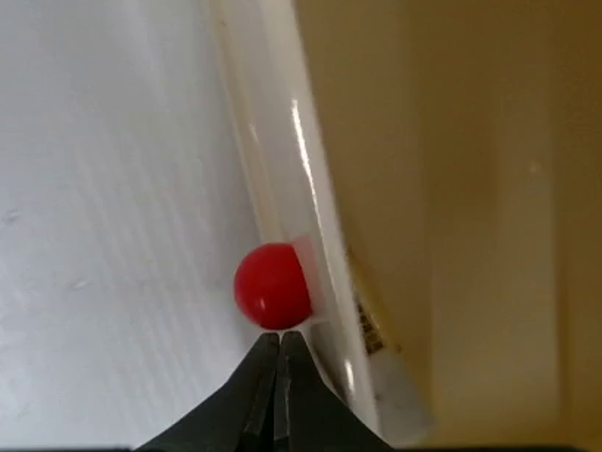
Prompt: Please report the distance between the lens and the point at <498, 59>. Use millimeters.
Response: That's 163mm.

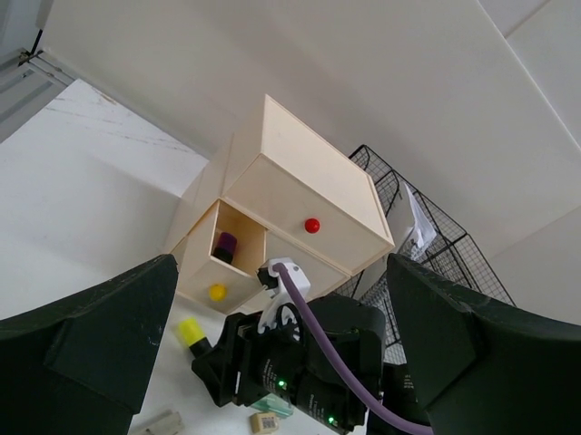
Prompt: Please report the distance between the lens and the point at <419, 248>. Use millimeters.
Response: That's 583mm.

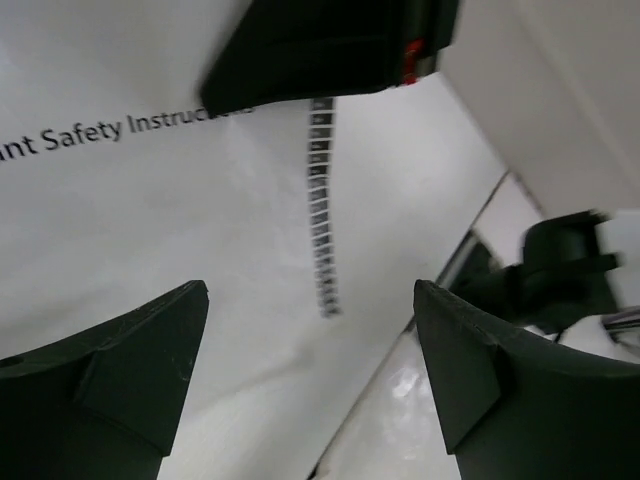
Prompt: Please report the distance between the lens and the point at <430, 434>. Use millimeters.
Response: That's 327mm.

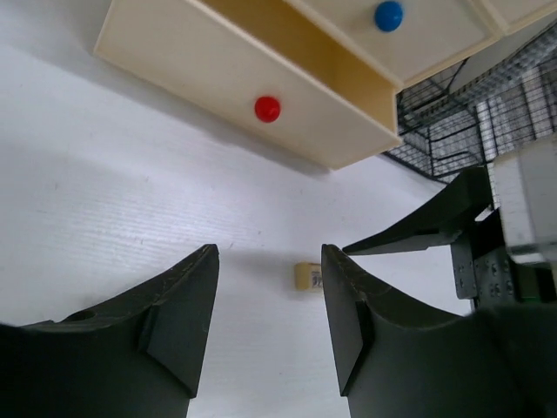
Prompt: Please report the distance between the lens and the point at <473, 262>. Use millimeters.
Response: That's 206mm.

